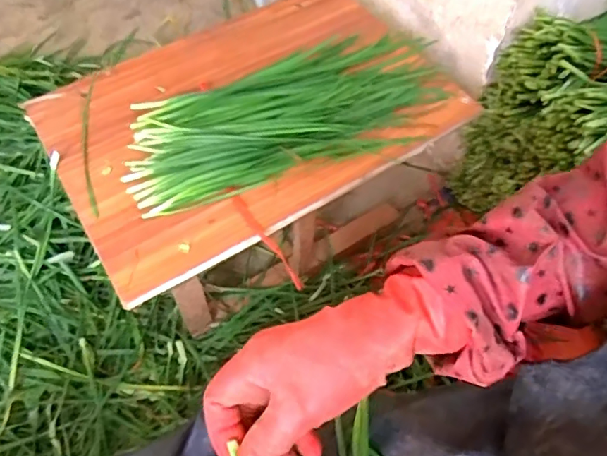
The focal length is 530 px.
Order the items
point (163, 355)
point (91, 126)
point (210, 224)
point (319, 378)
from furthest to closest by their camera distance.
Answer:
point (163, 355)
point (91, 126)
point (210, 224)
point (319, 378)

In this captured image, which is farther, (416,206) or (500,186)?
(416,206)

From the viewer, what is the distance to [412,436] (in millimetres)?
386

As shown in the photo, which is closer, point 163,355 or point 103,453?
point 103,453

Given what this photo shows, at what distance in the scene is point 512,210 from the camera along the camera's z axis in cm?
32.8

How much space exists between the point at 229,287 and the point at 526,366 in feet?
1.91

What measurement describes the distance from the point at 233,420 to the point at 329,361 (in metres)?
0.07

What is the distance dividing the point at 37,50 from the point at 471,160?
1049 mm

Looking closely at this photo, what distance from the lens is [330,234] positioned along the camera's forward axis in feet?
3.04

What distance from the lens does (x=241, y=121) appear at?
2.226ft

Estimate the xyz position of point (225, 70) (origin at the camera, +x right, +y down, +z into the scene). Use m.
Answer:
(-0.118, -0.236, 0.790)

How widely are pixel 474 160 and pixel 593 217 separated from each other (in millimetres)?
614

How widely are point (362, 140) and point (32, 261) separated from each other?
53.6cm

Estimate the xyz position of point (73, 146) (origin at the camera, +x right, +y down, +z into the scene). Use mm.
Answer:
(-313, -111, 710)

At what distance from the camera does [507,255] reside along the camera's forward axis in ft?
1.03

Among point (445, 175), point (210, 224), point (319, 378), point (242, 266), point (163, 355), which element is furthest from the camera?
point (445, 175)

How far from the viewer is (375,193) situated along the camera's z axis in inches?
39.09

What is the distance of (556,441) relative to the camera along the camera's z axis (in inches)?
11.79

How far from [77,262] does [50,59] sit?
0.66 meters

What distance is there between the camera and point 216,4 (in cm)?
131.9

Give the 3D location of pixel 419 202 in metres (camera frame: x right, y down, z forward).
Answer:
(0.218, -0.049, 0.998)

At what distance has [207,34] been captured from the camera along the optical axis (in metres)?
0.84

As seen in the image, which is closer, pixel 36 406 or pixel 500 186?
pixel 36 406
